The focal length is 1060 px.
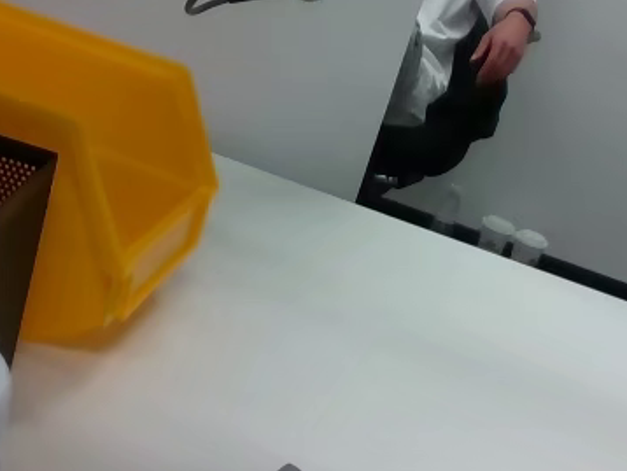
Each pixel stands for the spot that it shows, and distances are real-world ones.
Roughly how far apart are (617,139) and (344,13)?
2080 mm

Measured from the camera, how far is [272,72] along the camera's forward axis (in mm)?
832

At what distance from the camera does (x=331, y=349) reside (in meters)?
0.59

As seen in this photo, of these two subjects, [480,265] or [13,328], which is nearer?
[13,328]

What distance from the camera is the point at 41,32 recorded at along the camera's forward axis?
0.57 metres

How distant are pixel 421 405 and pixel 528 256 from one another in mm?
2440

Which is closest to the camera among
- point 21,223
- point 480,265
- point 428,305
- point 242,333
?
point 21,223

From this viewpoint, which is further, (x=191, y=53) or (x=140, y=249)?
(x=191, y=53)

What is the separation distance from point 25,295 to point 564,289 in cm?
44.7

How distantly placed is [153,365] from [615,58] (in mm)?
2347

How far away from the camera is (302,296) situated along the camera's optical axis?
0.64 meters

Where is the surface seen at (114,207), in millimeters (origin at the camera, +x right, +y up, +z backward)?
(-111, 16, -591)

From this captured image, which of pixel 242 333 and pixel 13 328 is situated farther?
pixel 242 333

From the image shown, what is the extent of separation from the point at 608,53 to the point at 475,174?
45.0 centimetres

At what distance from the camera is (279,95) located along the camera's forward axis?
83.9cm

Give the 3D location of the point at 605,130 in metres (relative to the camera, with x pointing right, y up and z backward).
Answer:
(0.736, 0.268, -2.745)

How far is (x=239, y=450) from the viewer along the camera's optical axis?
0.48 metres

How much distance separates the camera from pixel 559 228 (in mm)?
2878

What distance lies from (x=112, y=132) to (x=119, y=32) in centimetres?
27.2

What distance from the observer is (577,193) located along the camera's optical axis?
9.283 feet

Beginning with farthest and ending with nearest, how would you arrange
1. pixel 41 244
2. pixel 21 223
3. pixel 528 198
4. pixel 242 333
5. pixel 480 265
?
1. pixel 528 198
2. pixel 480 265
3. pixel 242 333
4. pixel 41 244
5. pixel 21 223

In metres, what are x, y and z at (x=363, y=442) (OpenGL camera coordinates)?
(0.023, -0.098, -0.513)

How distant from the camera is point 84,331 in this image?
490 millimetres
